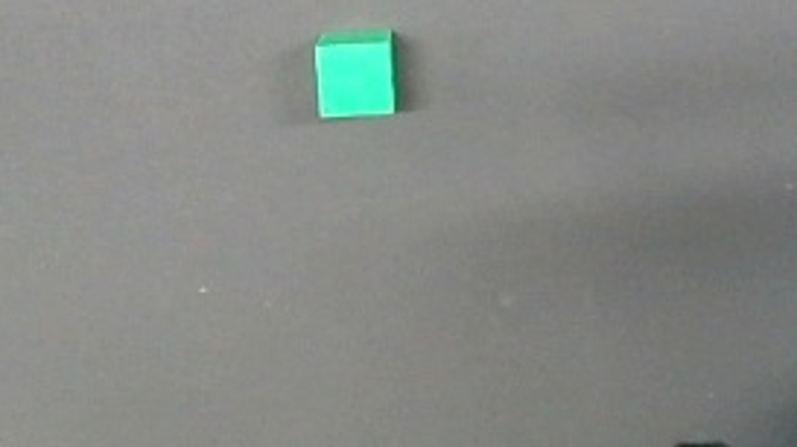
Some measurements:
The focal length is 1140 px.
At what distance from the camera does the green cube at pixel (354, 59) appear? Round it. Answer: 0.54 m.
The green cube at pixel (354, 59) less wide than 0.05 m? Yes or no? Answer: Yes.
